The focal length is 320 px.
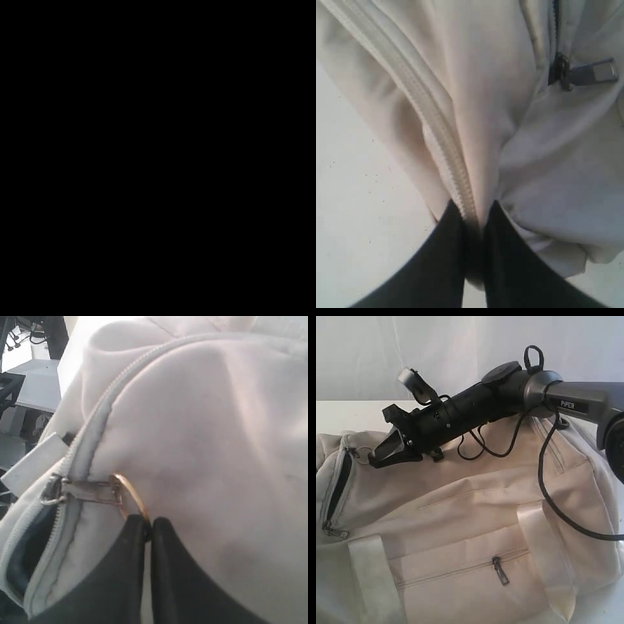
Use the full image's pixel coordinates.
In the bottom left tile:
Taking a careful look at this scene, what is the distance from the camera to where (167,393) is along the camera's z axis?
0.403 feet

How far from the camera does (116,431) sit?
12.7 cm

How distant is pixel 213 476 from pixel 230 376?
3.8cm

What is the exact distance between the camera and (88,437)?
5.07 inches

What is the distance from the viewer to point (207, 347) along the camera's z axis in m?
0.12

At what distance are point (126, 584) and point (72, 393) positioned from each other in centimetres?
12.1

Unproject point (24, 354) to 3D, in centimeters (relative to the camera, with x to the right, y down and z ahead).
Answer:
(-62.1, -55.7, 150.3)

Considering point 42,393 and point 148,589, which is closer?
point 148,589

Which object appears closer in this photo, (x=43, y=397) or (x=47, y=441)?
(x=47, y=441)

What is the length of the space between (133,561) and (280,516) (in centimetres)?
5.5

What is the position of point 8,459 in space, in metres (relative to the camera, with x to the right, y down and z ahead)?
(-1.172, -0.089, 2.541)

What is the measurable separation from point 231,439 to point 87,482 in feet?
0.20

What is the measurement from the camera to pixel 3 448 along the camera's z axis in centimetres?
262.1

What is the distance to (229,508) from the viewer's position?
0.12 meters

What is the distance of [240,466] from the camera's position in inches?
4.65

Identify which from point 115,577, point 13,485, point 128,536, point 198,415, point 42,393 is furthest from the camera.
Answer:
point 42,393

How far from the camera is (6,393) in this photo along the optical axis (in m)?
1.52
